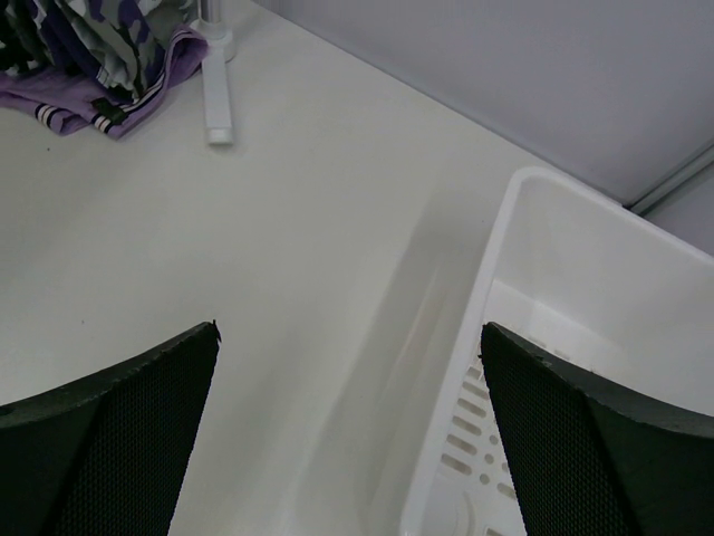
Estimate how far from the lens pixel <646, 232> is. Roughly is fine. Reply in plain English. -> It's roughly 39 cm from the lens.
Estimate how far from the lens pixel <240, 407> is. Roughly is fine. Reply in plain English. -> It's roughly 38 cm from the lens.
Estimate how far from the lens pixel <50, 145> is. Roughly is fine. Reply in plain English. -> It's roughly 46 cm from the lens.
Estimate how far from the lens pixel <646, 422> is. Roughly is fine. Reply in plain English. -> It's roughly 7 cm from the lens.
Estimate how far from the lens pixel <577, 195> is. Roughly is fine. Reply in plain English. -> It's roughly 38 cm from the lens.
Estimate how far from the lens pixel <340, 36> is. Roughly is fine. Reply in plain English. -> It's roughly 67 cm from the lens.
what is distance of pixel <81, 26> to the camera
Roughly is fine. Reply in plain English. -> Somewhere near 43 cm.
